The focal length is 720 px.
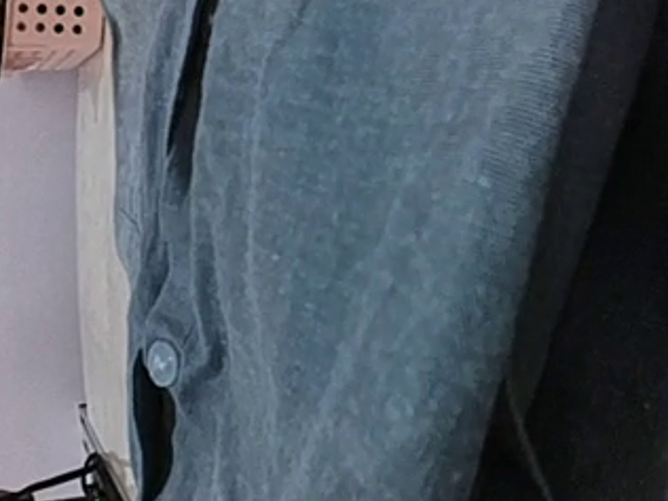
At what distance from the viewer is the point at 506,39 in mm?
78

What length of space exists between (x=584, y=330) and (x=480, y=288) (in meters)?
0.023

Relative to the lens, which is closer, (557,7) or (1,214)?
(557,7)

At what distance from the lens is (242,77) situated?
0.148 m

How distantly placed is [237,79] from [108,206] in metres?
0.406

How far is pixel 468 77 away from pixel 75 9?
21.25 inches

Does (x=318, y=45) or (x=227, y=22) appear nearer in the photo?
(x=318, y=45)

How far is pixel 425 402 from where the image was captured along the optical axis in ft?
0.253

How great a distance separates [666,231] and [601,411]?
0.025 m

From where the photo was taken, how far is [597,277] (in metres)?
0.090

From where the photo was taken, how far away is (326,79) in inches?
4.65

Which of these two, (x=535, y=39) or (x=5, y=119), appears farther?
(x=5, y=119)

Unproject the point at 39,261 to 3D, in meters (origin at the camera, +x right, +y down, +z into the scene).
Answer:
(-0.324, 0.012, 0.749)

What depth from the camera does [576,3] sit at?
0.228 feet

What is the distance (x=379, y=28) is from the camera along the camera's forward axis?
0.351 feet

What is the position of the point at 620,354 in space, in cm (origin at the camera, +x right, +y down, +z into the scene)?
(3.7, 1.4, 8.7)

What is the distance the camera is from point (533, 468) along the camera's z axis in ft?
0.265

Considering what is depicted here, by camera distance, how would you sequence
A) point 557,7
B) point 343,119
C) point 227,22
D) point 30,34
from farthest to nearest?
point 30,34 → point 227,22 → point 343,119 → point 557,7

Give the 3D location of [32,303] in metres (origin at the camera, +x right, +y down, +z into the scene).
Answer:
(-0.332, 0.058, 0.748)

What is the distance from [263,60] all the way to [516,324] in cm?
8.3

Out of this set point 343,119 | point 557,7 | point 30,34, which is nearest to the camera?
point 557,7

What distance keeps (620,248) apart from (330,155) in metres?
0.047

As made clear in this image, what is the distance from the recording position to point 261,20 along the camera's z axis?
142mm
